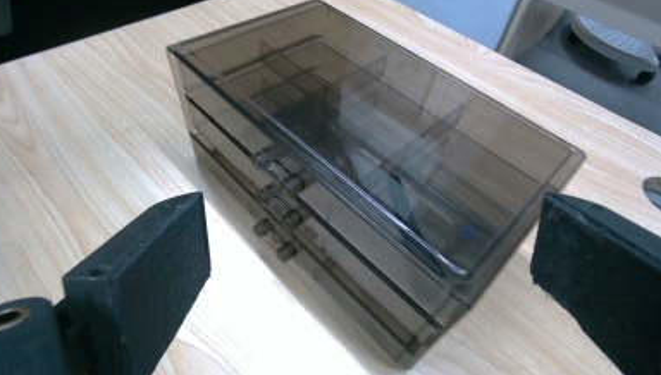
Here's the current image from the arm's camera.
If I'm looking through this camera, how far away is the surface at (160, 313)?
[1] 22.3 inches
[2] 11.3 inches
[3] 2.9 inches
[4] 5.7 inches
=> [3]
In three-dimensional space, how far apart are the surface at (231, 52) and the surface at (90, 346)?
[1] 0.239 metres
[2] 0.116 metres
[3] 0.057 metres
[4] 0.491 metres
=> [1]
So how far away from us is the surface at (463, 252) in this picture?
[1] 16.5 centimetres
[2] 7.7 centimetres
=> [1]
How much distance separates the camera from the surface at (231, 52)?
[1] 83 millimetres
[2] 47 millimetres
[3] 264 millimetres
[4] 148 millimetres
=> [3]
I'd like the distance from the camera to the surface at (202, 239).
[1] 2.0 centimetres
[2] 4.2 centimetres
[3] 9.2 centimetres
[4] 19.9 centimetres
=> [3]
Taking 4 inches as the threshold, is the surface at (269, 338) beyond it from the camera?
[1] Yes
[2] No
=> [1]
